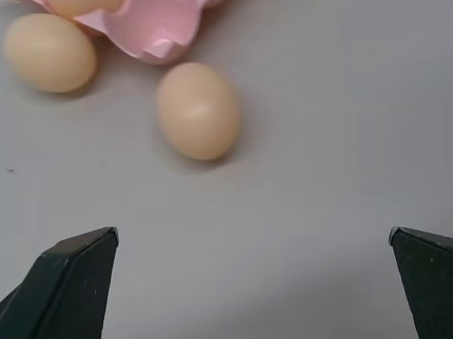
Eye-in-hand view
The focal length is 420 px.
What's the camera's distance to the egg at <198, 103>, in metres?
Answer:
0.182 m.
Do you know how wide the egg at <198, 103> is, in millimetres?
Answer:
Around 38 mm, I'd say.
